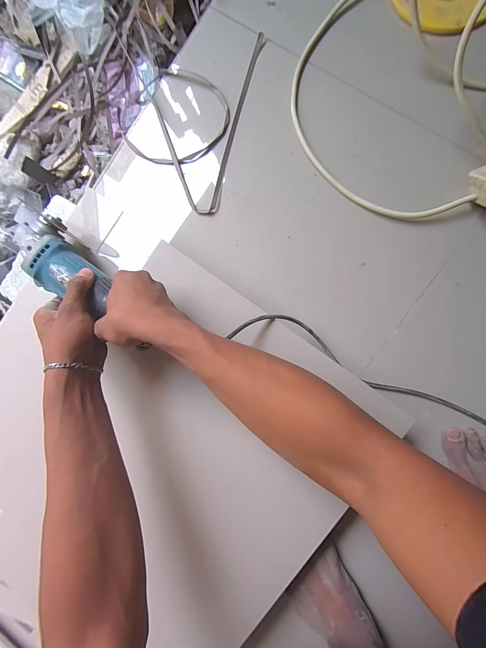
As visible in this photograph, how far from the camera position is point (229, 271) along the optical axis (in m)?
0.497

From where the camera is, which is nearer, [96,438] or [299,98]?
[96,438]

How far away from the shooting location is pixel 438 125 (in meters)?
0.434

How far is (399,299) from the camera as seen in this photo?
463 millimetres

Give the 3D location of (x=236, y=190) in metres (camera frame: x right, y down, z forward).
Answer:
(-0.011, -0.238, 0.500)

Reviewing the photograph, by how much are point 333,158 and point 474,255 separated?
0.278 meters

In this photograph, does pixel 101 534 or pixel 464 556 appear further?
pixel 101 534

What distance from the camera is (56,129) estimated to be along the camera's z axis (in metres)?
0.623

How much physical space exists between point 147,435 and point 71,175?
23.12 inches

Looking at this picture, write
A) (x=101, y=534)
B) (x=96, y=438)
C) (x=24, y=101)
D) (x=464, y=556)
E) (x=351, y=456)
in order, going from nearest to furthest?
(x=464, y=556) < (x=351, y=456) < (x=101, y=534) < (x=96, y=438) < (x=24, y=101)

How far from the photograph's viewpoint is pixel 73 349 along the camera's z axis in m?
0.326

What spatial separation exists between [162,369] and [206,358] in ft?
0.673

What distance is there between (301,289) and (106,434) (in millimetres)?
362

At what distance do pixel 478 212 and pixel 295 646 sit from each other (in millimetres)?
736

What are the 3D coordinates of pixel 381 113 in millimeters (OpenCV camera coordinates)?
(225, -343, 457)

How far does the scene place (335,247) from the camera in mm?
474

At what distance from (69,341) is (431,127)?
1.983 ft

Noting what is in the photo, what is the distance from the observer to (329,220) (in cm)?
47.1

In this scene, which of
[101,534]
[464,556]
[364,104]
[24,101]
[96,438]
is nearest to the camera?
[464,556]

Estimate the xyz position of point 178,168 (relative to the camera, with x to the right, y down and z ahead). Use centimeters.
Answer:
(-11.7, -28.4, 51.3)

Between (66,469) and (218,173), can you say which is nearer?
(66,469)

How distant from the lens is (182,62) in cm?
51.4

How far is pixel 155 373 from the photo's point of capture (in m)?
0.456
